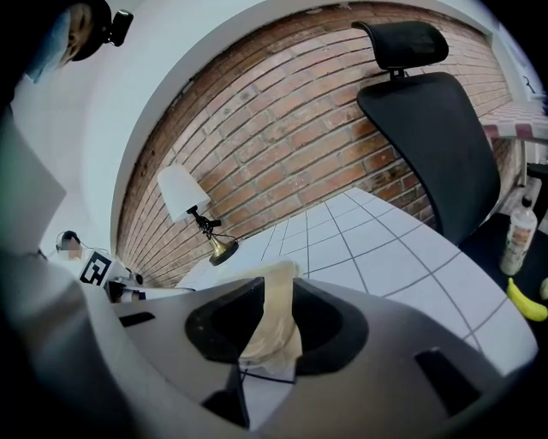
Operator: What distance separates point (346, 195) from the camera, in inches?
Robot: 14.1
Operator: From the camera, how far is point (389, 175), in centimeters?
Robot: 35.4
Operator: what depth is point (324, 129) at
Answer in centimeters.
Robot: 35.0
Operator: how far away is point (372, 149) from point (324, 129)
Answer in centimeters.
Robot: 17.2
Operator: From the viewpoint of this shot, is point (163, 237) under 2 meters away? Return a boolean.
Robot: True
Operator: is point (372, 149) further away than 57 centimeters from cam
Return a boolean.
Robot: False
